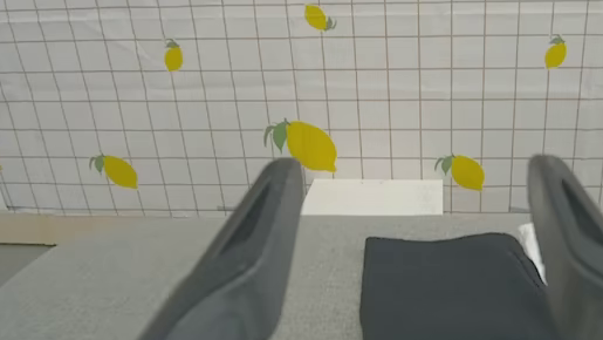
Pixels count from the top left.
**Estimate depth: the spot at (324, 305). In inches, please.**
13.4 inches

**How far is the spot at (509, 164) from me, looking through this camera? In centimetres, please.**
89.0 centimetres

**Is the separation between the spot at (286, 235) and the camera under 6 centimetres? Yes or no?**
no

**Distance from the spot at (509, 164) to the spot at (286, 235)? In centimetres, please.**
85.7 centimetres

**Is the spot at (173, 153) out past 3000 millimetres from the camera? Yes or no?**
no

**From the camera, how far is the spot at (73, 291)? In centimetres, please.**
41.1 centimetres

